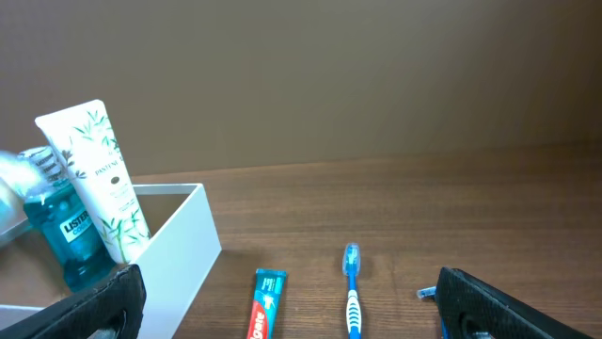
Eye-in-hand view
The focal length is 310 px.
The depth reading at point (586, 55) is 50.3 centimeters.
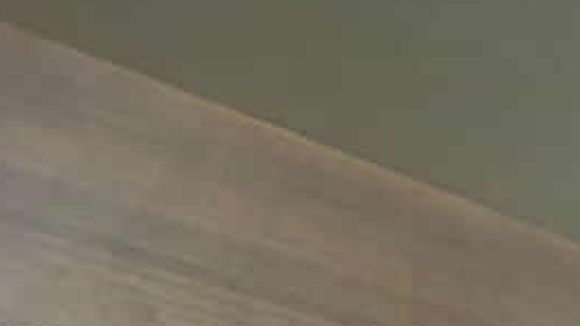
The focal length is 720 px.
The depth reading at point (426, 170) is 62.0 centimeters.
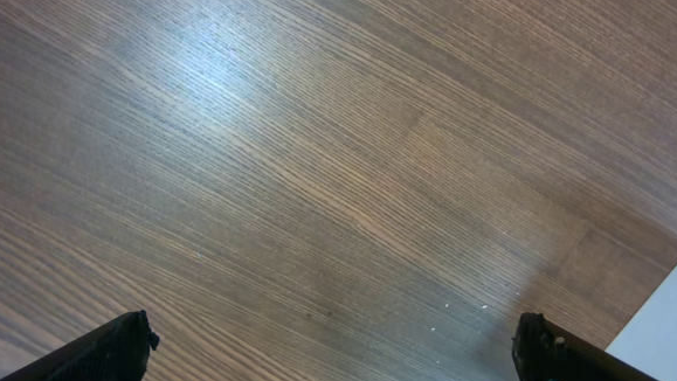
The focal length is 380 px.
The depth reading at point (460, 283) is 29.9 centimeters.
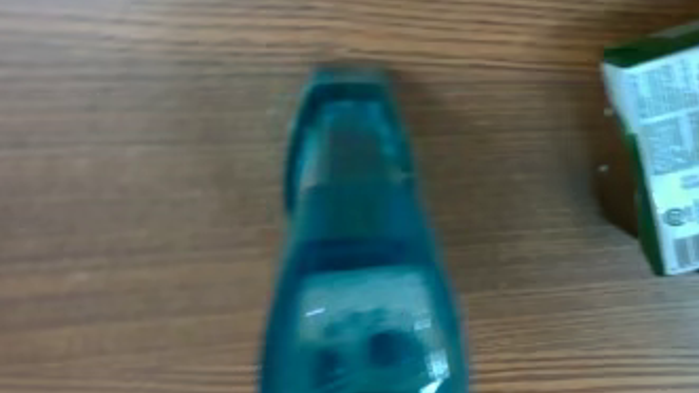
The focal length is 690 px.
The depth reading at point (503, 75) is 23.1 centimeters.
